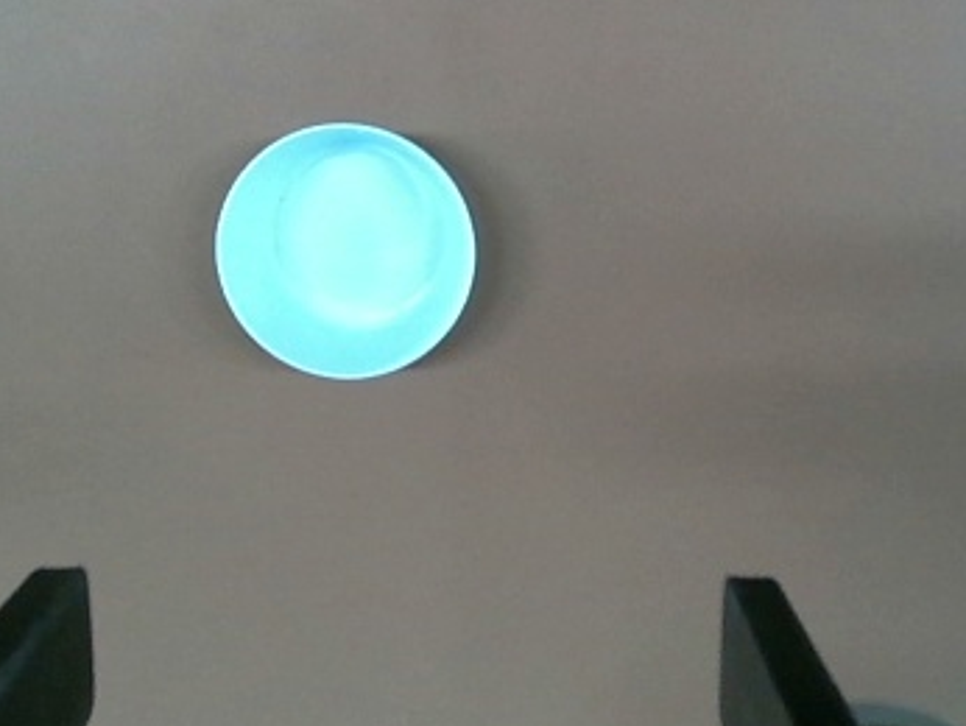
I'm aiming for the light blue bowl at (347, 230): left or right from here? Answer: I'm going with left.
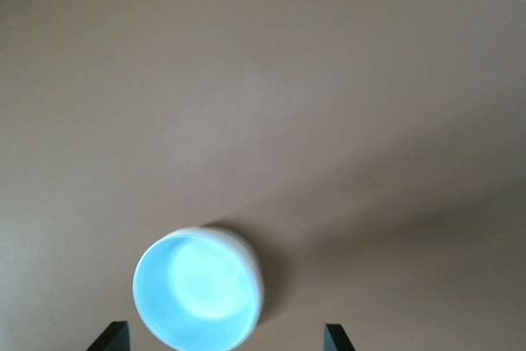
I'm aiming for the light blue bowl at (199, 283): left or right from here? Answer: I'm going with left.
